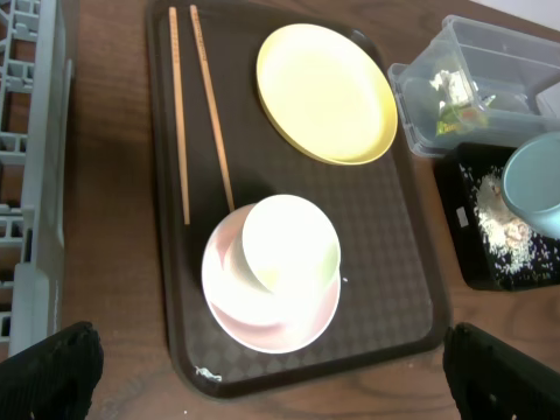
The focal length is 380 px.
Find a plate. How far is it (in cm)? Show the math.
Position in the image: (326, 91)
Endpoints: (267, 37), (383, 153)
Apparent span = sqrt((383 - 267)^2 + (153 - 37)^2) = 164 px
Physical span ≈ 18.5 cm
Distance from the camera = focal length * physical span / apparent span = 380 * 18.5 / 164 = 42.9 cm
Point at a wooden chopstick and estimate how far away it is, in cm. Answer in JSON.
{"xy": [224, 174], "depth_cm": 36.3}
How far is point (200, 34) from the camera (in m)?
0.402
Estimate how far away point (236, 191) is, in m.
0.362
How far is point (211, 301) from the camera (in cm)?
31.1
